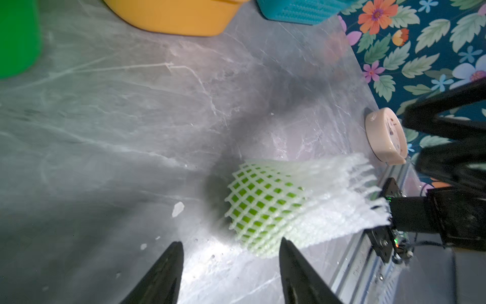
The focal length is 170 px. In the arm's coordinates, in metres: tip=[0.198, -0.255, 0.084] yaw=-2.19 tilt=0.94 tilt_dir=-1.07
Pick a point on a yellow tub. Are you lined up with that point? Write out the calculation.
Yellow tub: pixel (181, 17)
Spot straight below the gripper: (194, 238)
Offset right in the picture ≈ -0.040 m
Offset up in the picture ≈ 0.186 m
Picture right, in the arm's axes = (cos(yaw), sin(yaw)) = (cos(-2.19), sin(-2.19)) = (-0.580, -0.814)
Picture up, in the arm's axes = (-sin(yaw), cos(yaw)) = (0.814, -0.580)
Move = offset right × picture right + offset up × picture up = -0.040 × (-0.580, -0.814) + 0.186 × (0.814, -0.580) = (0.175, -0.075) m
Goal = tip + move = (0.198, -0.255) + (0.175, -0.075) = (0.373, -0.330) m
Distance to move = √(0.175² + (-0.075)²) = 0.190 m
Lined up (within 0.02 m)? 0.190 ≥ 0.02, so no
